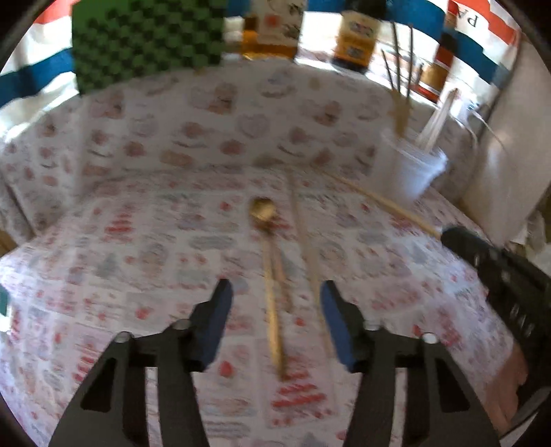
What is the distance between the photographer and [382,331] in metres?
0.069

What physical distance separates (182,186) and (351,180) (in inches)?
9.32

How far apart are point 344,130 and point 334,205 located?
0.110 m

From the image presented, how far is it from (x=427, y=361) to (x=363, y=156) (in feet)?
1.026

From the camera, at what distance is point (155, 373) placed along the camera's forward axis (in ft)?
0.370

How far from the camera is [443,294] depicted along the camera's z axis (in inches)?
7.16

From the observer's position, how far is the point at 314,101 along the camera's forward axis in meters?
0.221

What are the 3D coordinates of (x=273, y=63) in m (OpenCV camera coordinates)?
(0.000, -0.184, 0.181)

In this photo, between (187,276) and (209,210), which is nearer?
(187,276)

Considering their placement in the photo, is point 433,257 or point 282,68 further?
point 433,257

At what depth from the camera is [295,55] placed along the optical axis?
0.193 m

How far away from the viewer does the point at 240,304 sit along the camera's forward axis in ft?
0.532

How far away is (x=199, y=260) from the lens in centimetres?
18.3

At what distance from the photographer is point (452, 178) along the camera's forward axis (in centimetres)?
36.5

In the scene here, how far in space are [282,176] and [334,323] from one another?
223 mm

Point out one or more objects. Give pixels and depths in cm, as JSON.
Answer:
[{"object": "gold spoon", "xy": [267, 261], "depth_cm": 19.2}]

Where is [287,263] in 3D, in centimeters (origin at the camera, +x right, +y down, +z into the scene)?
(1.2, 3.1, 19.3)

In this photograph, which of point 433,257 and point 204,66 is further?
point 433,257
